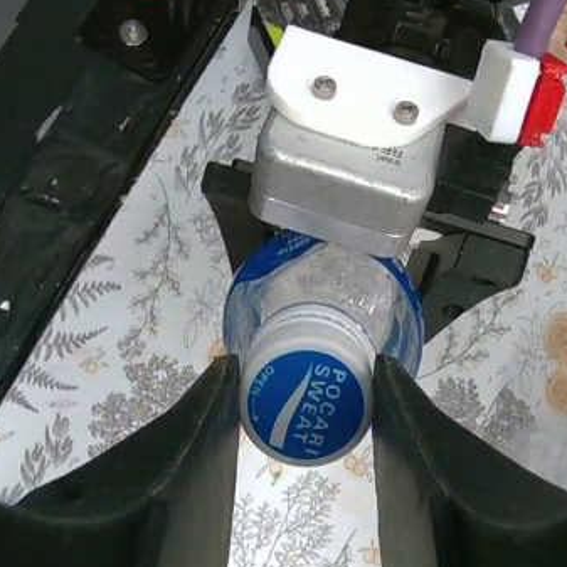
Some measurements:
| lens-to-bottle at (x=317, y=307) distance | 0.151 m. |
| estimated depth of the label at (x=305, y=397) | 0.138 m. |
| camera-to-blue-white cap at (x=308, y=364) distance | 0.137 m. |
